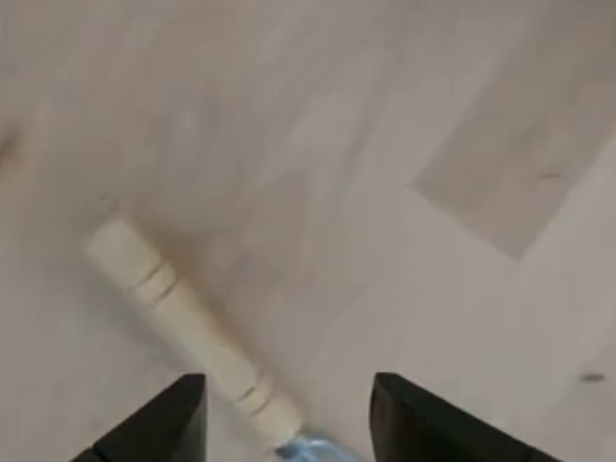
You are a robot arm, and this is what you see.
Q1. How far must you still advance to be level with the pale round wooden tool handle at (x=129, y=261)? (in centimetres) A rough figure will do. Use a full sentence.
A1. Ignoring sideways offset, the pale round wooden tool handle at (x=129, y=261) is ahead of the fingertips along the approach axis by 9 centimetres.

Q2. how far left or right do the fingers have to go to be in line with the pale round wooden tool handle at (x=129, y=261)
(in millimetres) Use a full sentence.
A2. The sideways correction needed to align the end effector with the pale round wooden tool handle at (x=129, y=261) is 43 millimetres to the left.

